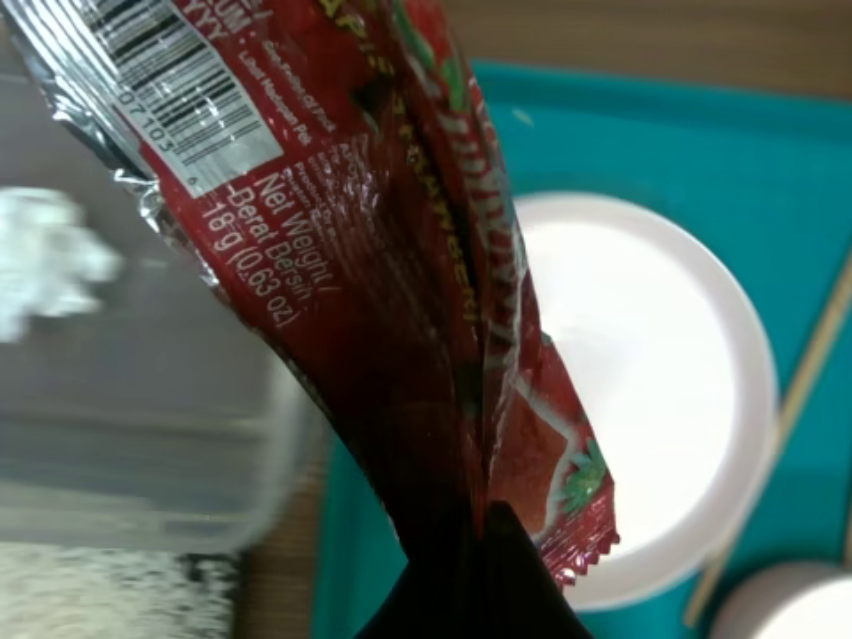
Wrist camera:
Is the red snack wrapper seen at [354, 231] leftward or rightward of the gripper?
left
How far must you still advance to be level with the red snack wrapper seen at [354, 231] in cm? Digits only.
1.2
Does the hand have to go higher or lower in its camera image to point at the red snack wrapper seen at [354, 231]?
up
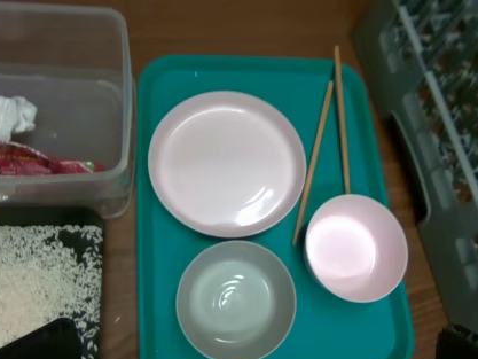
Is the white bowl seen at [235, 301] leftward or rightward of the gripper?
left
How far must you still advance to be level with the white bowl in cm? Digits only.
25.4
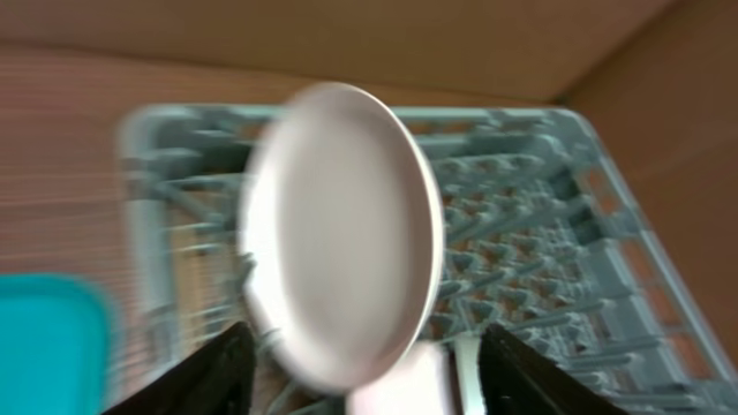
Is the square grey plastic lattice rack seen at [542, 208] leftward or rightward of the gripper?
right
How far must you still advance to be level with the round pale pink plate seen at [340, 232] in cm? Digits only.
14.7
